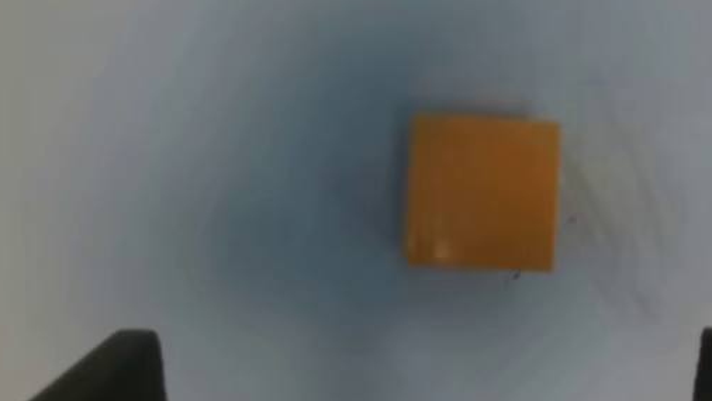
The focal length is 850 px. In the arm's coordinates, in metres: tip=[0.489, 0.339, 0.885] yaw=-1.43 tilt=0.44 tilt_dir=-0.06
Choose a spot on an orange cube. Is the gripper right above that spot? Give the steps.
Orange cube: at (481, 207)
Spot straight below the gripper: (382, 258)
Gap right in the picture: about 0.024 m
Gap up in the picture: about 0.018 m
Picture right, in the arm's axes = (cos(yaw), sin(yaw)) = (cos(-1.43), sin(-1.43)) = (0.140, -0.990)
Picture up, in the arm's axes = (-sin(yaw), cos(yaw)) = (0.990, 0.140)
Move = gap right * picture right + gap up * picture up = 0.024 * (0.140, -0.990) + 0.018 * (0.990, 0.140) = (0.021, -0.021) m
New position = tip + move = (0.489, 0.339) + (0.021, -0.021) = (0.510, 0.318) m
Length of the move = sqrt(0.021^2 + (-0.021)^2) = 0.030 m
Lined up (within 0.02 m)? 0.030 >= 0.02, so no
